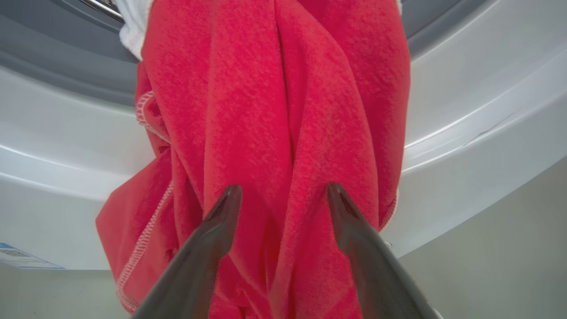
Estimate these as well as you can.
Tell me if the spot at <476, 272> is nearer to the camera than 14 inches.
nope
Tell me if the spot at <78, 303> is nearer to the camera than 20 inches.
yep
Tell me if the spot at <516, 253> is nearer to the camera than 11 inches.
nope
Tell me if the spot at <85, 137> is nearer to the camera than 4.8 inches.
nope
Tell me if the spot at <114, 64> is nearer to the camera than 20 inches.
yep
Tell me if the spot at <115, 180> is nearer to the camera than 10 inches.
yep
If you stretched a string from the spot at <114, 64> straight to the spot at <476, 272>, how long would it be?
26.9 inches
